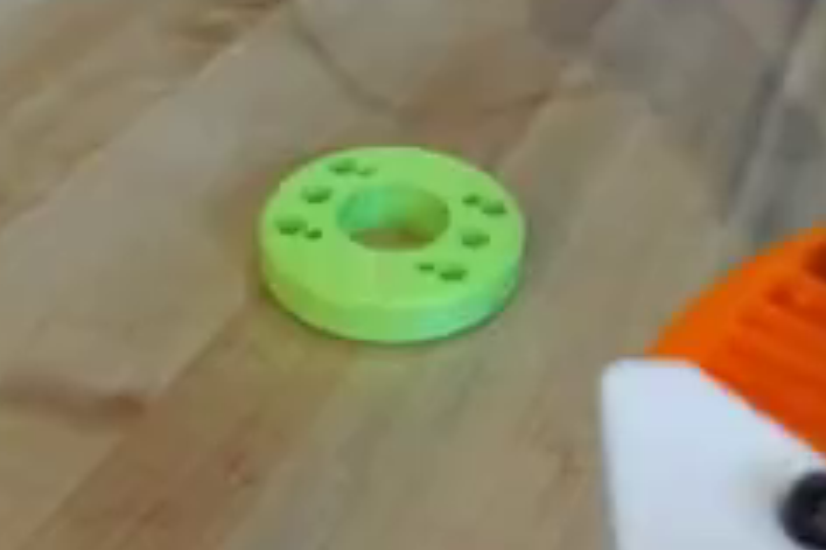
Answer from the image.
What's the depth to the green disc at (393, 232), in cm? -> The depth is 44.8 cm.
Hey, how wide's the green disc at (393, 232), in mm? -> Maybe 86 mm.
